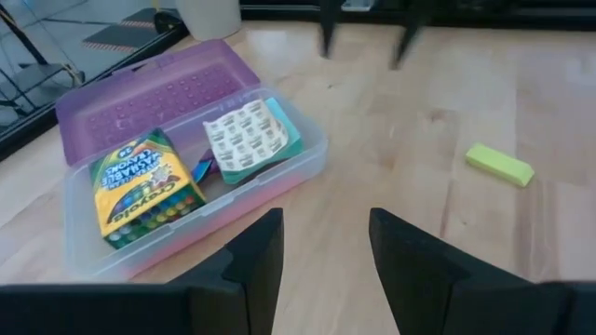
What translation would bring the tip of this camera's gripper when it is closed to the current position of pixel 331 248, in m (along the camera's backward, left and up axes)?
(-0.116, -0.013, -0.040)

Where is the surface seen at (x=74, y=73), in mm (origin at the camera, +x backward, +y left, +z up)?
(-2584, 1962, 843)

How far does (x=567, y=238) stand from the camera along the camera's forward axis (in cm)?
20.5

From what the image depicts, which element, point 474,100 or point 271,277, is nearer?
point 271,277

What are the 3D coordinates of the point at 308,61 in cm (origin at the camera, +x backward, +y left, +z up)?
(-43.4, -1.2, 15.6)

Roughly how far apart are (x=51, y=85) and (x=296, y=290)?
128.43 inches

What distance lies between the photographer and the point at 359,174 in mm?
273

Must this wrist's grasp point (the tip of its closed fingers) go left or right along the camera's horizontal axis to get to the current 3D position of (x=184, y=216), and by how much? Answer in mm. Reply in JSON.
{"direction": "left", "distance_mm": 94}

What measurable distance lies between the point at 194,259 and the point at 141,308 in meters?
0.22

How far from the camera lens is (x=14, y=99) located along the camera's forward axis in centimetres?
235.9

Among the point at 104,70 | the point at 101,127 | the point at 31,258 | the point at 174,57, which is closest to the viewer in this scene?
the point at 31,258

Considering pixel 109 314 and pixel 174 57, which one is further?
pixel 174 57

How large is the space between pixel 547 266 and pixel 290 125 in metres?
0.21

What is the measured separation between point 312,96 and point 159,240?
0.24 m

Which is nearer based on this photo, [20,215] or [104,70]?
[20,215]

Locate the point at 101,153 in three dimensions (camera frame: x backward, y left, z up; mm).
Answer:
(-282, 188, 16)

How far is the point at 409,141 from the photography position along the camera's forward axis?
0.29 meters

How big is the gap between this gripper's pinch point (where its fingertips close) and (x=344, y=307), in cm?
11.2

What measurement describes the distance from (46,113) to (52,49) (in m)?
3.50

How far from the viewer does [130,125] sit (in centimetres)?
35.9

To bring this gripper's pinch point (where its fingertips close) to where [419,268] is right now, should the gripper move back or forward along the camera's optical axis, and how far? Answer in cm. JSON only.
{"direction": "back", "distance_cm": 3.9}

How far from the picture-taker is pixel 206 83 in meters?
0.40

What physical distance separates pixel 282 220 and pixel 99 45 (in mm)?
3938

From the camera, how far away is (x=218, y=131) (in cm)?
28.9

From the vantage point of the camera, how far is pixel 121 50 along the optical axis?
2936mm

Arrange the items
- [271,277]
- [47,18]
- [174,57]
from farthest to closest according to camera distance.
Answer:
1. [47,18]
2. [174,57]
3. [271,277]

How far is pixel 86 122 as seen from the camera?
365mm
